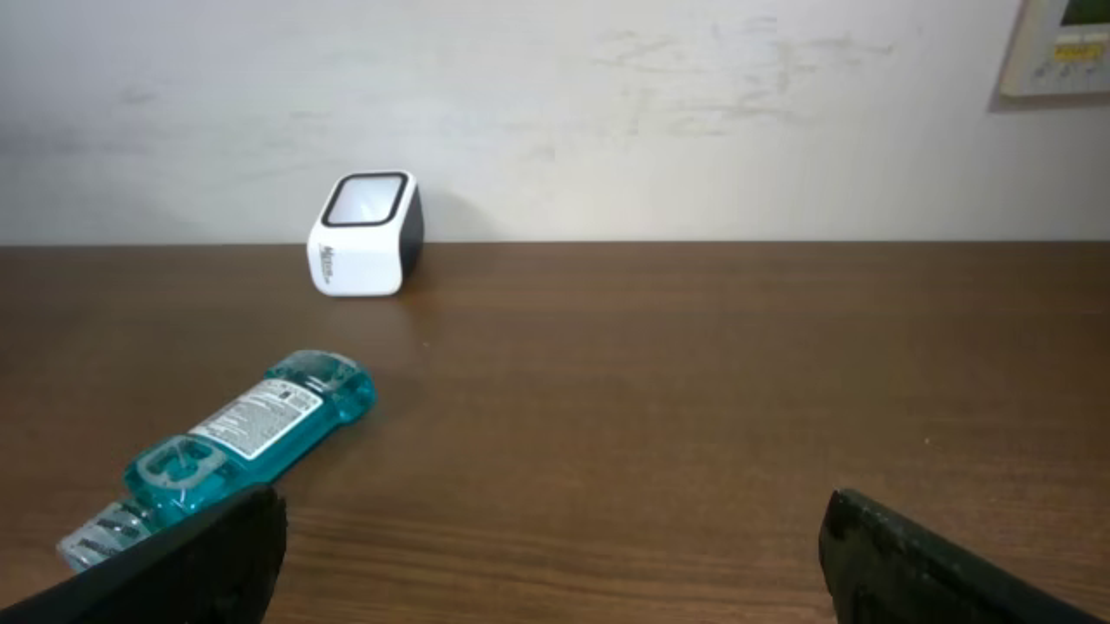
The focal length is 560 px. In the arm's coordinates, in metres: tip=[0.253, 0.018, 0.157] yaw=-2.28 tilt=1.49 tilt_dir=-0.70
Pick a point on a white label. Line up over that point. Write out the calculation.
White label: pixel (261, 416)
Where the gripper would land: below the picture
Gap right in the picture ≈ -0.183 m
Gap up in the picture ≈ 0.193 m
Picture right, in the arm's axes = (cos(yaw), sin(yaw)) = (cos(-2.28), sin(-2.28)) = (-0.651, -0.759)
Picture up, in the arm's axes = (-sin(yaw), cos(yaw)) = (0.759, -0.651)
Move = gap right × picture right + gap up × picture up = -0.183 × (-0.651, -0.759) + 0.193 × (0.759, -0.651) = (0.266, 0.013) m
Target = tip + move = (0.253, 0.018) + (0.266, 0.013) = (0.519, 0.031) m
Distance to move = √(0.266² + 0.013²) = 0.266 m
Already lined up (within 0.02 m)? 0.266 ≥ 0.02, so no
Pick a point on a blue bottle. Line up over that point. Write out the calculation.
Blue bottle: pixel (314, 396)
Where the gripper would land: below the picture
Gap right in the picture ≈ -0.159 m
Gap up in the picture ≈ 0.216 m
Picture right, in the arm's axes = (cos(yaw), sin(yaw)) = (cos(-2.28), sin(-2.28)) = (-0.651, -0.759)
Picture up, in the arm's axes = (-sin(yaw), cos(yaw)) = (0.759, -0.651)
Move = gap right × picture right + gap up × picture up = -0.159 × (-0.651, -0.759) + 0.216 × (0.759, -0.651) = (0.267, -0.020) m
Target = tip + move = (0.253, 0.018) + (0.267, -0.020) = (0.520, -0.002) m
Distance to move = √(0.267² + (-0.020)²) = 0.268 m
Already lined up (within 0.02 m)? 0.268 ≥ 0.02, so no
